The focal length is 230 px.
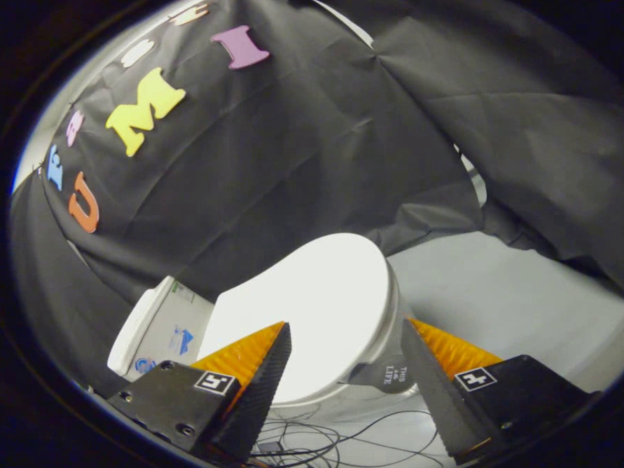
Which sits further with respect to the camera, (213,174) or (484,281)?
(213,174)

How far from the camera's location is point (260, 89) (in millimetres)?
727

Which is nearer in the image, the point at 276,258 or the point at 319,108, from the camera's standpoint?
the point at 319,108

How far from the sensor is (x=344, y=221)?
3.379 ft

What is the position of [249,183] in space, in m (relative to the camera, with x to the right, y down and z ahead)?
(-0.273, -0.247, 0.925)

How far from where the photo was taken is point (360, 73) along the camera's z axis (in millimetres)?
649

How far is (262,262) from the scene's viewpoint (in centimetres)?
112.1

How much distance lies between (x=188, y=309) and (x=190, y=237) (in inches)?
23.19

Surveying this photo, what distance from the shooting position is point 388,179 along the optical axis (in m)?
0.890

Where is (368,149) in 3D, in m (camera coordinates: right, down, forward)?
(0.224, -0.404, 0.856)

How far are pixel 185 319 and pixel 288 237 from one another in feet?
2.202

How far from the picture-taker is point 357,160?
891 millimetres

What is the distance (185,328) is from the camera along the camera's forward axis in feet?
1.527

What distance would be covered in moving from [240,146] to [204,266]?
0.706 m

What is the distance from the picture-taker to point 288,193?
3.172 ft

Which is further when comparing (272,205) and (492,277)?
(272,205)

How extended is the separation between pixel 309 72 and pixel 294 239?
0.880 metres
